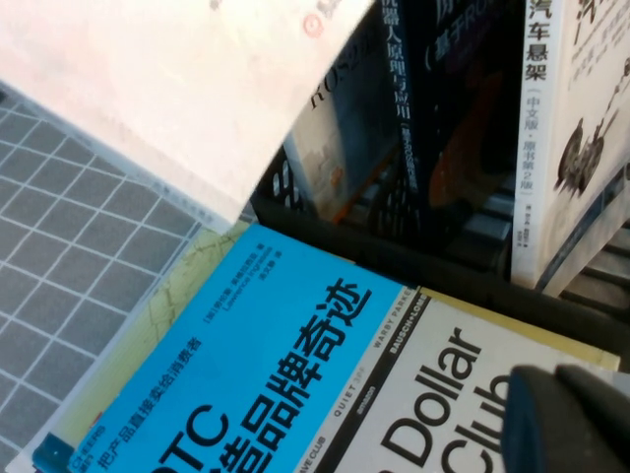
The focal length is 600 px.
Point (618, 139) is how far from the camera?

Estimated at 0.37 meters.

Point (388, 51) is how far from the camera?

Estimated at 0.32 meters.

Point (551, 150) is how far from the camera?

Estimated at 0.28 meters.

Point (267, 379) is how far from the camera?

Estimated at 0.32 meters.

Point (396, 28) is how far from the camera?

Estimated at 0.30 meters.

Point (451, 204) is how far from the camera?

Estimated at 0.43 meters.

